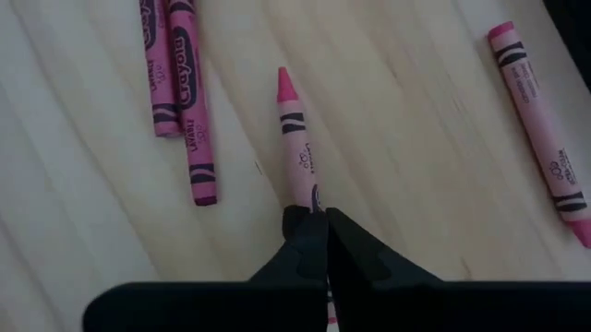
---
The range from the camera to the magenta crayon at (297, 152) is 3.9 inches.
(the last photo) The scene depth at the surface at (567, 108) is 4.3 inches.
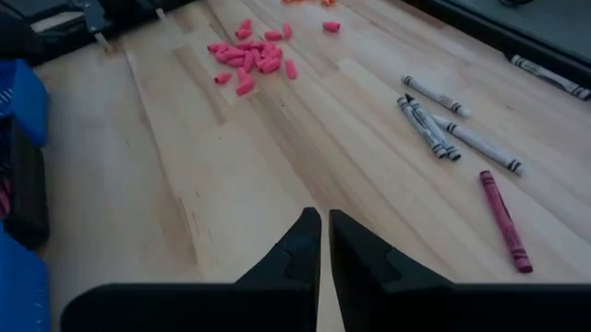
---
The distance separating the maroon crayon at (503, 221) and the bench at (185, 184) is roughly 10.8 inches.
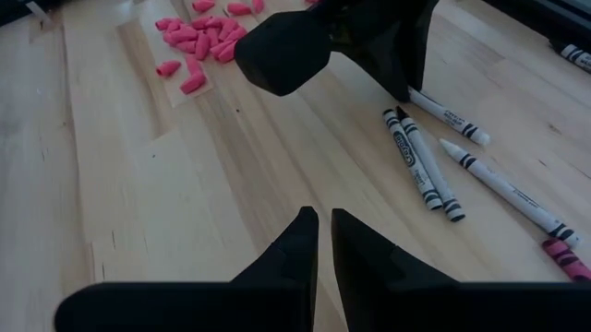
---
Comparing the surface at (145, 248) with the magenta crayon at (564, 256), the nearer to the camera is the magenta crayon at (564, 256).
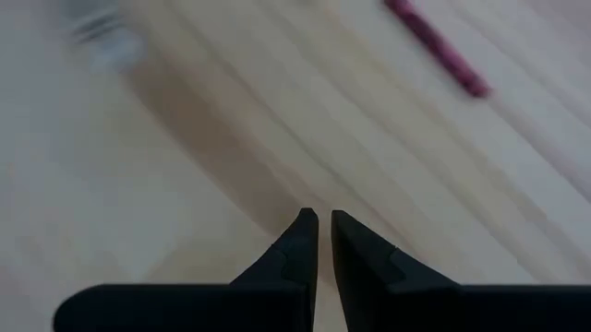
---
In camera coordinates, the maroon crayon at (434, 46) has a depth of 6.6 inches.
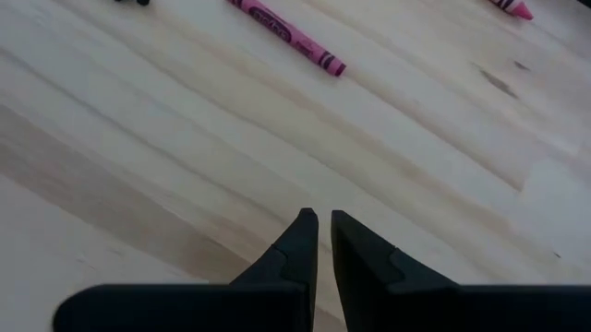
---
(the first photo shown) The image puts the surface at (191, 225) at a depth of 4.0 inches.
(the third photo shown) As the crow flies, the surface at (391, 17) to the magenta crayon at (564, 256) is 6.4 inches.
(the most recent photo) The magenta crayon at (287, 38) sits 6.7 inches from the camera.
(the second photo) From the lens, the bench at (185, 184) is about 11.7 inches away.
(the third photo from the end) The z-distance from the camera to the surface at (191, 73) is 11.1 inches.
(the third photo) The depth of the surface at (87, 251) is 8.4 inches.
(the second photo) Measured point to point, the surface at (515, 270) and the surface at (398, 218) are 3.3 inches apart.
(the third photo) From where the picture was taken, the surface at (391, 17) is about 7.2 inches away.
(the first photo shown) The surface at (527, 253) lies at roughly 4.3 inches from the camera.
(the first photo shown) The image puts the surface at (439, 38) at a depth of 4.3 inches.
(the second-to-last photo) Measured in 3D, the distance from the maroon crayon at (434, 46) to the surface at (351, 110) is 2.3 inches.
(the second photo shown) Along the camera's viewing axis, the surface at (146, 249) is 10.3 inches out.
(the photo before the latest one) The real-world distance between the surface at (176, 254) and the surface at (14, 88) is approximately 5.5 inches.
